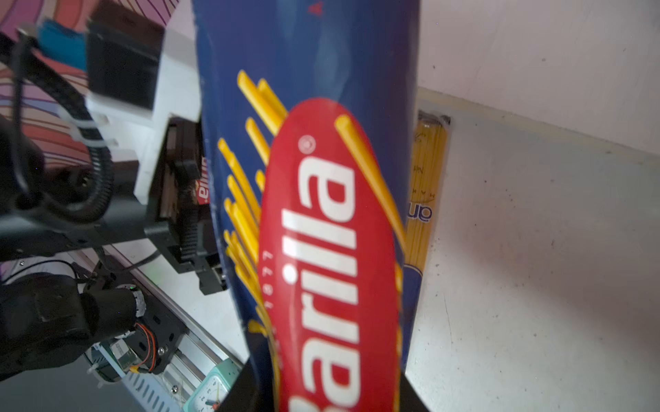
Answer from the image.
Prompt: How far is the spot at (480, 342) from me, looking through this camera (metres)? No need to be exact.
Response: The depth is 0.24 m.

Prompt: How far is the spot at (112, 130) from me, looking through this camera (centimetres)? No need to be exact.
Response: It's 13 cm away.

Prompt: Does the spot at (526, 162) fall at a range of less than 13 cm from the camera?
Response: No

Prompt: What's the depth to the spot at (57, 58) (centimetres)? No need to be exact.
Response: Roughly 10 cm from the viewpoint.

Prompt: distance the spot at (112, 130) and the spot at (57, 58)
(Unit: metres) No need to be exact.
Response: About 0.04 m.

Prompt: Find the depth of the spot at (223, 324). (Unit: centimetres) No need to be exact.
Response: The spot at (223, 324) sits about 32 cm away.

